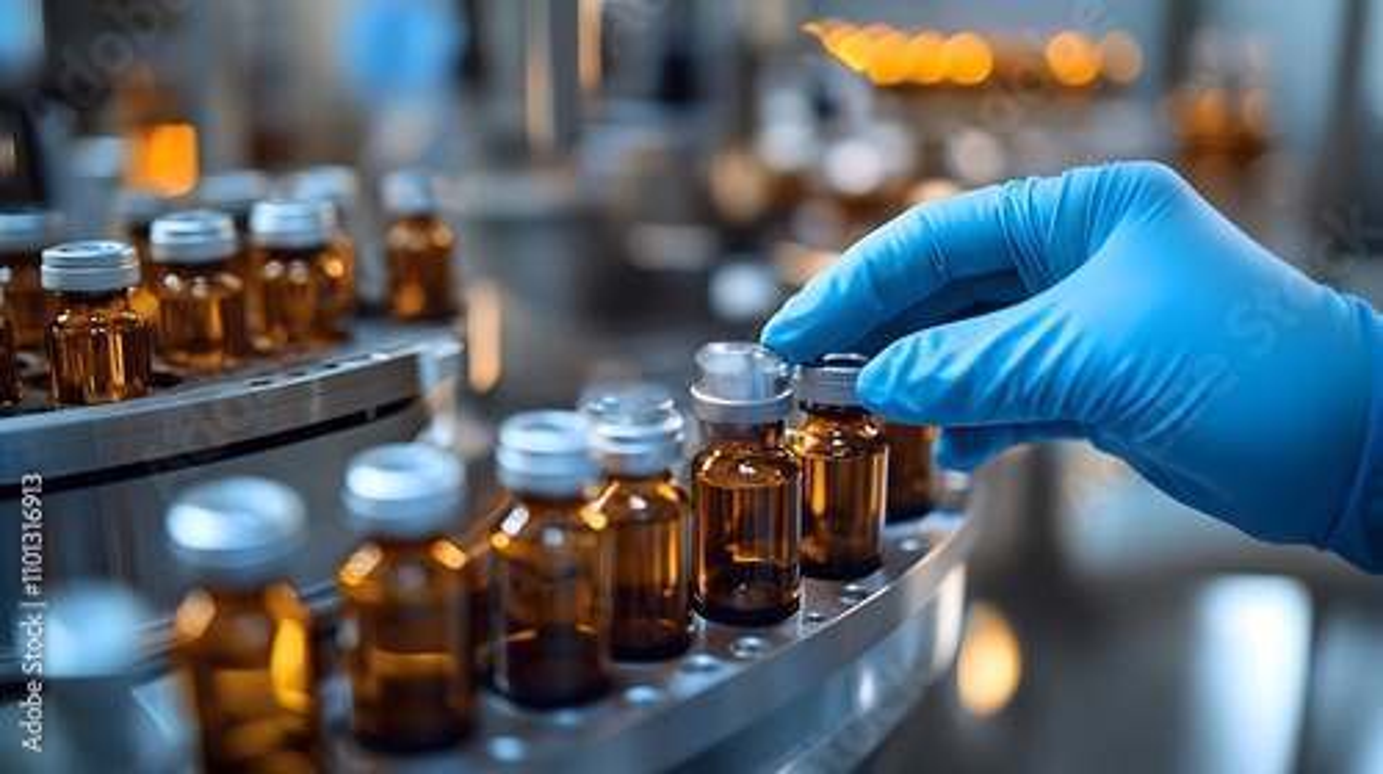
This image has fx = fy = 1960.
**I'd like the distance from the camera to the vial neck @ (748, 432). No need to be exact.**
44 cm.

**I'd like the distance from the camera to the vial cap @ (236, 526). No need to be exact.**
36 cm.

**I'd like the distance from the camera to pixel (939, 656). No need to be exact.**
51 cm.

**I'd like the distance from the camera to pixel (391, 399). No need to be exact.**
51 cm.

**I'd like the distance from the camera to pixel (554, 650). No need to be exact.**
39 cm.

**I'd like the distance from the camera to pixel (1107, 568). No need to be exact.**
59 cm.

